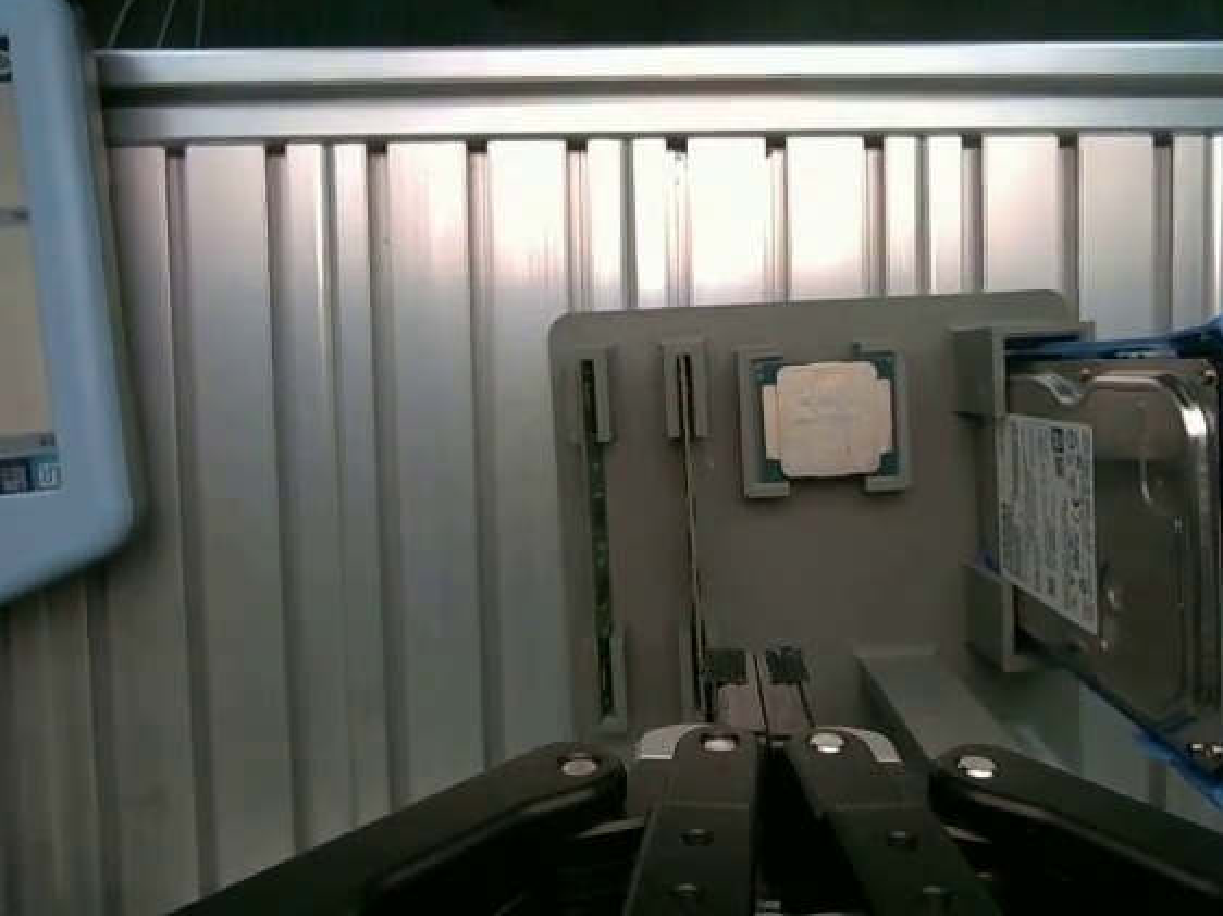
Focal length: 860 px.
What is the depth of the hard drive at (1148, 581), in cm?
22.9
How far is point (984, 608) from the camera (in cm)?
32.6
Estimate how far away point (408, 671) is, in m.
0.348
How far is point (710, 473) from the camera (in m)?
0.339
